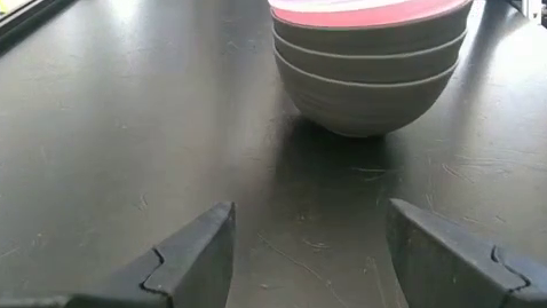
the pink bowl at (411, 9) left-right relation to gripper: Right.
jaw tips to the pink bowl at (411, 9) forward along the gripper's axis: 138 millimetres.
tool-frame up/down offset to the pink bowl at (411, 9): Up: 62 millimetres.
